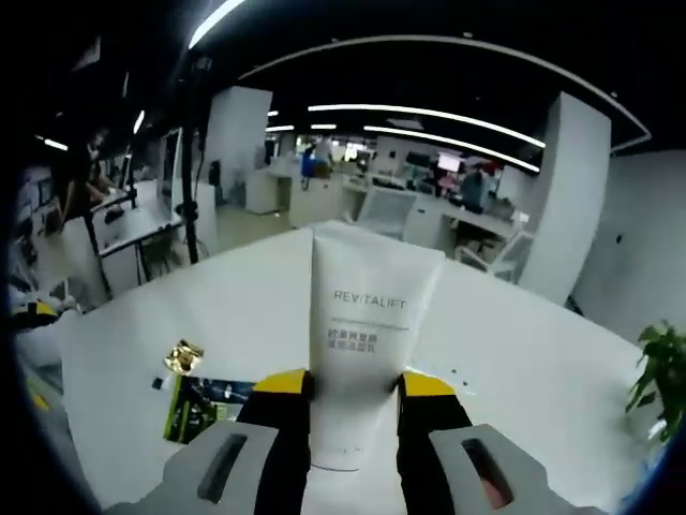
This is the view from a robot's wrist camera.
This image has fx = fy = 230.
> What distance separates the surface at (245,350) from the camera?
around 0.33 meters
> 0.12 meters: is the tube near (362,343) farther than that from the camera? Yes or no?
no
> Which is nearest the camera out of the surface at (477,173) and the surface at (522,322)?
the surface at (522,322)
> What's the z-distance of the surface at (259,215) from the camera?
around 3.39 meters
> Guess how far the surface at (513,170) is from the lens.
around 3.84 meters
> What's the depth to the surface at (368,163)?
around 5.17 meters
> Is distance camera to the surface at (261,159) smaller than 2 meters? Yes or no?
no
